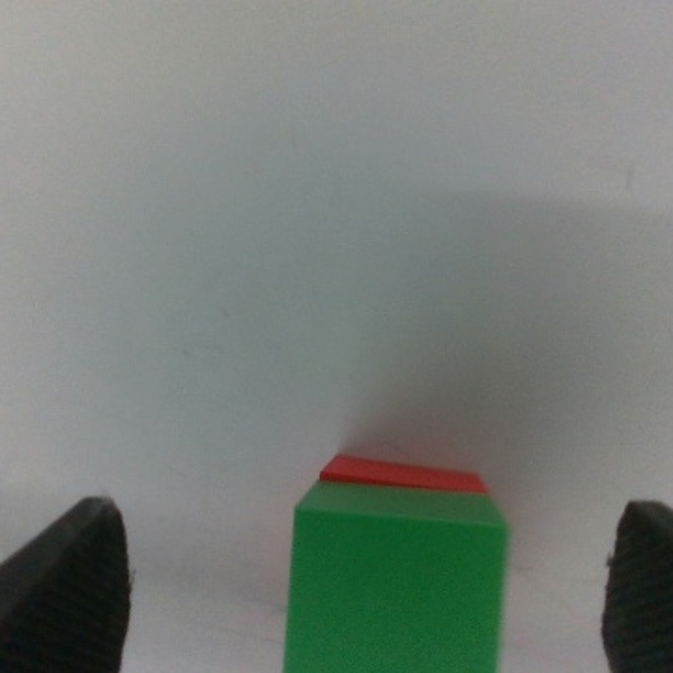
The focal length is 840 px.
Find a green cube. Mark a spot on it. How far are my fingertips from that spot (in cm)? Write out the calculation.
Where the fingertips would meet: pixel (365, 560), depth ≈ 11.9 cm
Green cube: pixel (399, 548), depth ≈ 20.4 cm
Ahead = object depth - fingertip depth = 20.4 - 11.9 = 8.5 cm
Right of the fingertips ≈ 1.3 cm
Down from the fingertips ≈ 2.0 cm
Distance = sqrt(ahead^2 + right^2 + down^2) = sqrt(8.5^2 + 1.3^2 + 2.0^2) = 8.8 cm
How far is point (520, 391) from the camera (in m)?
0.297
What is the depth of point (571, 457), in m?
0.295
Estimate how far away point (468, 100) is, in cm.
30.2
